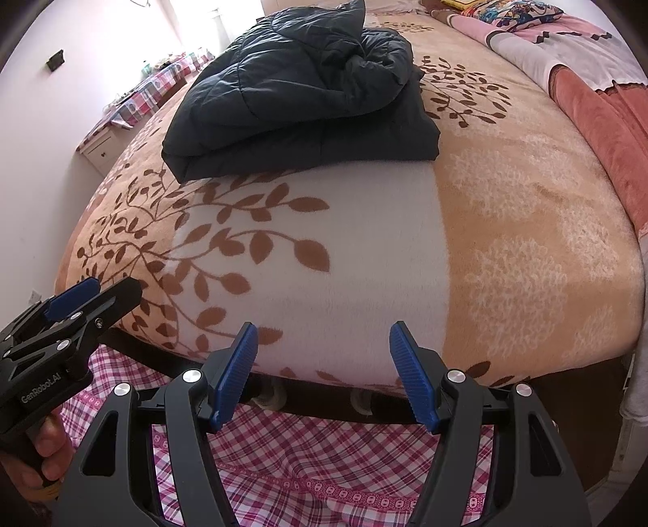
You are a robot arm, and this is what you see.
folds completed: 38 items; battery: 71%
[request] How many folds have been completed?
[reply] 38 items
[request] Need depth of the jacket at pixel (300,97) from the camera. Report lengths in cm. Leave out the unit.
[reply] 15.5
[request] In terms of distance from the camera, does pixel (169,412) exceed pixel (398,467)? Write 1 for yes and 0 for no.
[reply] 0
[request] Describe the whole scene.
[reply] A bed with a peach and cream leaf-patterned cover fills most of the view, with a dark, folded, padded item on top and pink and grey bedding along the right side. Pink checked fabric hangs below the front edge, and a small pale cabinet with a checked cloth stands by the white wall at the left. Black gripper parts with blue tips are in the foreground, and a person's fingers show at the lower left.
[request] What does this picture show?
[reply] A folded dark puffy item lies on a bed with a leaf-patterned cover, seen from behind black gripper jaws with blue tips.
